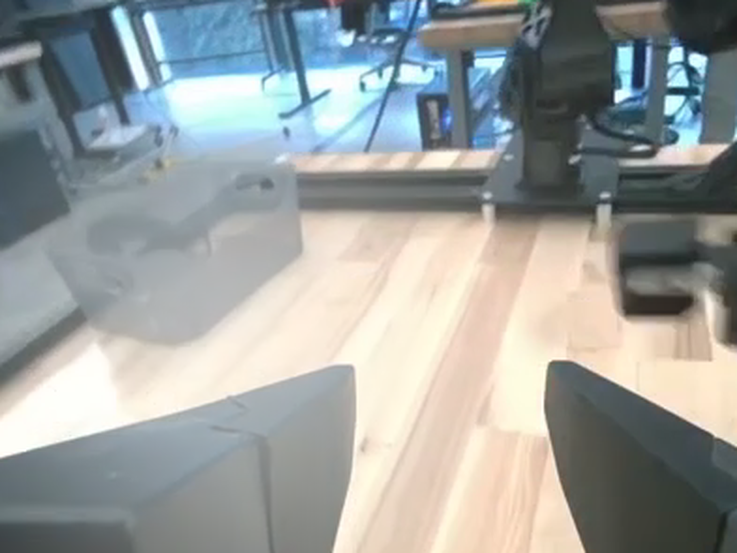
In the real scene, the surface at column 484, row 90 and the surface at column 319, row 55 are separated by 9.9 ft, point to point.
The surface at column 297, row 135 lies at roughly 13.3 ft from the camera.
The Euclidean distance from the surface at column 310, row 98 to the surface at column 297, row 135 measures 2.7 ft.
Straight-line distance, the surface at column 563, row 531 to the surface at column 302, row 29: 16.2 ft.
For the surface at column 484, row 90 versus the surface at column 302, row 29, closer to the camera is the surface at column 484, row 90.
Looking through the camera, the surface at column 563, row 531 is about 0.9 ft away.
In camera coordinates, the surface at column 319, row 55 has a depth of 15.7 ft.
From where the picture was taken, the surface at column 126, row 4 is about 15.6 ft away.
